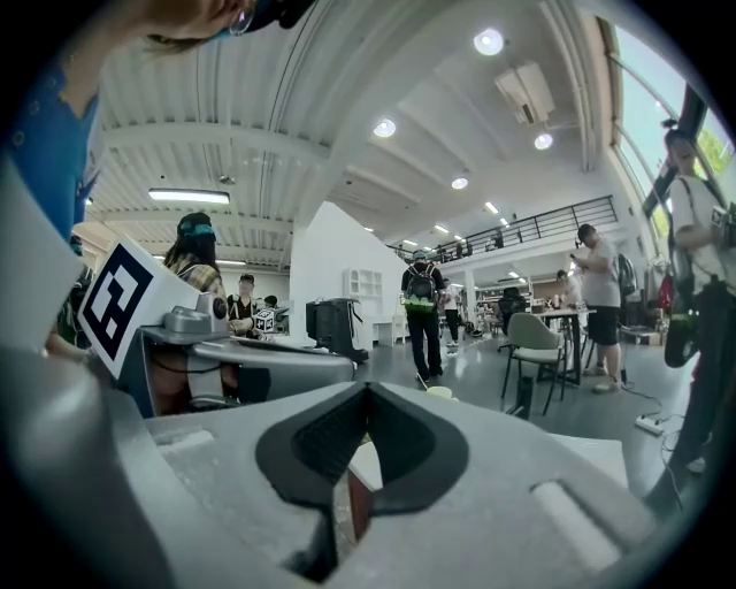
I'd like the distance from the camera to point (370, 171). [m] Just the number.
5.38
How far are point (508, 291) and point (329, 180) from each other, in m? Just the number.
3.24
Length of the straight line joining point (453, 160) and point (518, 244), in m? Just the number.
3.47
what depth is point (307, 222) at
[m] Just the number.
2.68
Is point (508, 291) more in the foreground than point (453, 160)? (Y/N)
Y
